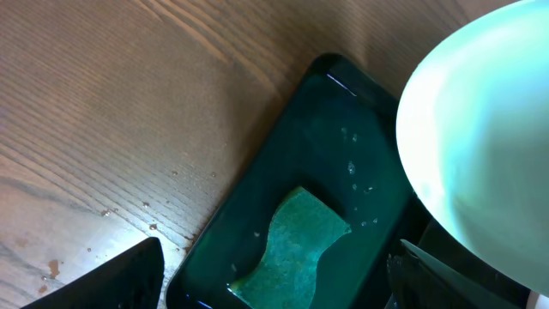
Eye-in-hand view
1. How far is point (183, 18) from me, looking through this camera? Roughly is fine. Spell it out.
Twenty-seven centimetres
2. How far is point (338, 166) located from point (327, 196)? Roughly is fine. Spell it out.
Three centimetres
3. Please report the distance between the lens and point (338, 166). Roughly is fine. Spell it out.
Thirty centimetres
4. What's the depth of point (327, 196) in this frame? Roughly is fine. Spell it out.
Twenty-nine centimetres
5. Estimate the distance from the camera to point (27, 116). Roughly is fine. Spell it out.
Twenty-four centimetres
6. Looking at this photo, what's the depth of point (101, 36)? Roughly is fine. Spell it out.
Twenty-five centimetres
7. Give me the range from the camera to point (25, 165). Roughly is fine. Spell it out.
Twenty-three centimetres
8. For this image, determine the depth of point (168, 283). Roughly is fine. Spell it out.
Twenty-five centimetres
